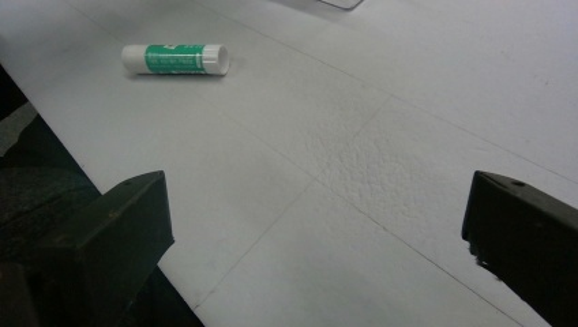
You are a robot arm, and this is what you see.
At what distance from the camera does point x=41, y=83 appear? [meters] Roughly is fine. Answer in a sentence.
The camera is separated from point x=41, y=83 by 0.30 m.
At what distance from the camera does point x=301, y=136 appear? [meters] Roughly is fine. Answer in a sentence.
The camera is separated from point x=301, y=136 by 0.22 m.
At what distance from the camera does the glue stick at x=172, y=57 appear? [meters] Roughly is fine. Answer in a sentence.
The camera is separated from the glue stick at x=172, y=57 by 0.26 m.
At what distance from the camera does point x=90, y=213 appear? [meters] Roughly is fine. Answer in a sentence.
The camera is separated from point x=90, y=213 by 0.07 m.
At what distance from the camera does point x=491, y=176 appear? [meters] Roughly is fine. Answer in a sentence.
The camera is separated from point x=491, y=176 by 0.08 m.
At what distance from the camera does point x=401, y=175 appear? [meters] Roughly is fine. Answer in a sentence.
The camera is separated from point x=401, y=175 by 0.19 m.
